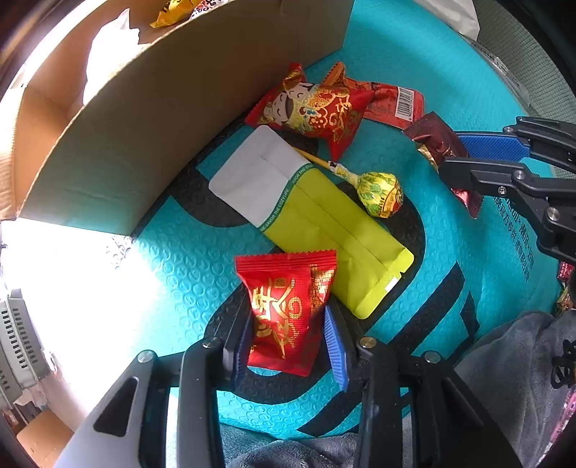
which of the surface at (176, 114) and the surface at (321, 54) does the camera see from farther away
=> Looks like the surface at (321, 54).
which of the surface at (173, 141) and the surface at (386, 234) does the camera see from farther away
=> Looks like the surface at (386, 234).
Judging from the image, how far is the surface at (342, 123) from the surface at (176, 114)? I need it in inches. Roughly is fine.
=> Approximately 3 in.
